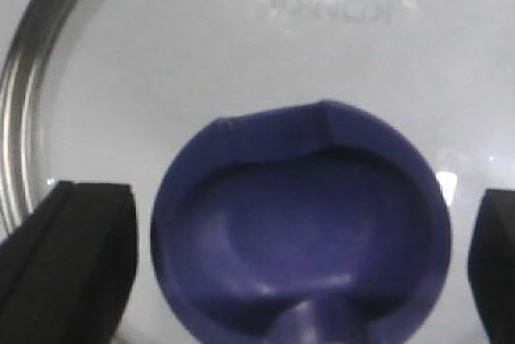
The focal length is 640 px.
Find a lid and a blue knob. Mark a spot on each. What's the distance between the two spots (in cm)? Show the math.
Lid: at (318, 137), depth ≈ 13.4 cm
Blue knob: at (302, 236), depth ≈ 14.0 cm
Gap across the image ≈ 2.2 cm
Depth gap = 14.0 - 13.4 = 0.6 cm
Distance = sqrt(gap across the image^2 + depth gap^2) = sqrt(2.2^2 + 0.6^2) = 2.3 cm
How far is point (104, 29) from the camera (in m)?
0.186
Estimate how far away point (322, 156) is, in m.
0.137
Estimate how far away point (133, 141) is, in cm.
19.2
